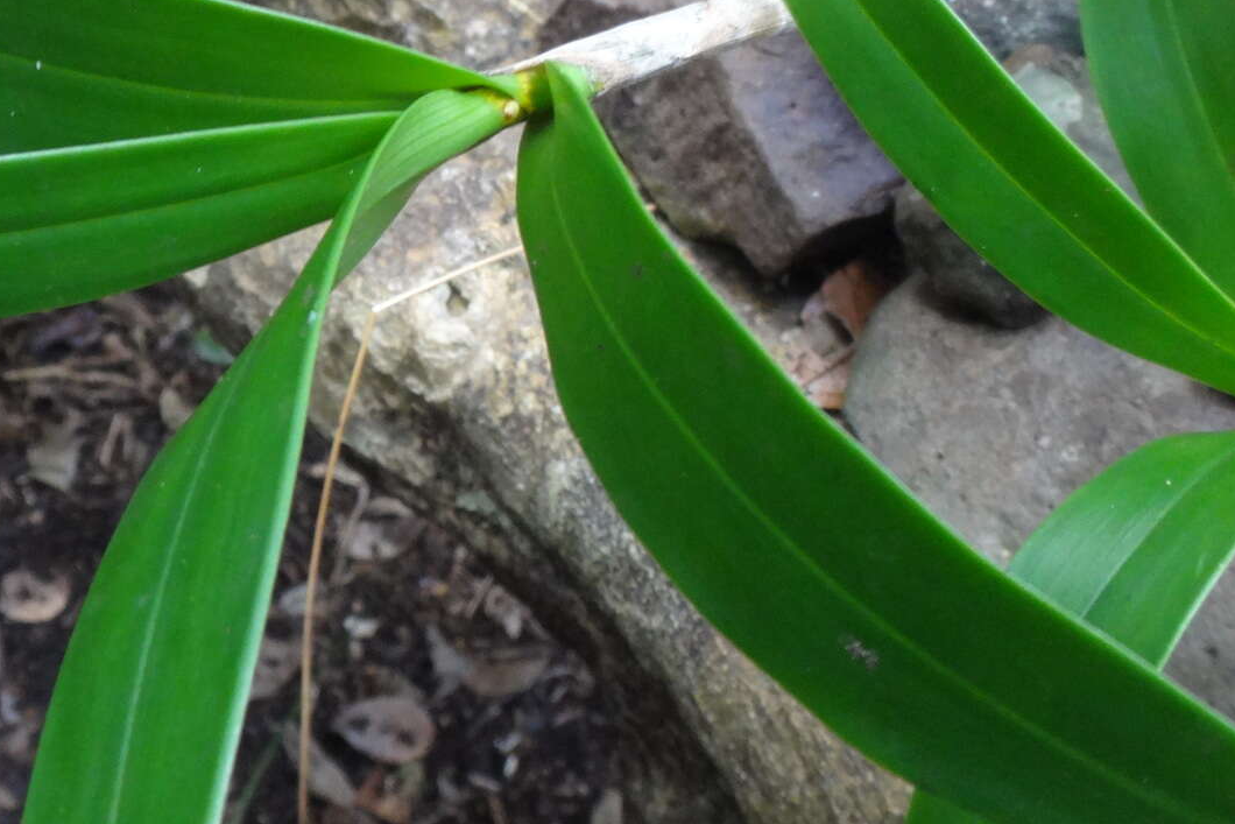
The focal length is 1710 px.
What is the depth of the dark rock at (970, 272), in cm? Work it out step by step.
Opposite edges: (897, 193), (1038, 323)
True size: about 3.7 cm
Size in the image = sqrt((1038 - 897)^2 + (323 - 193)^2) = 192 px
Depth = focal length * true size / size in the image = 1710 * 3.7 / 192 = 33.0 cm
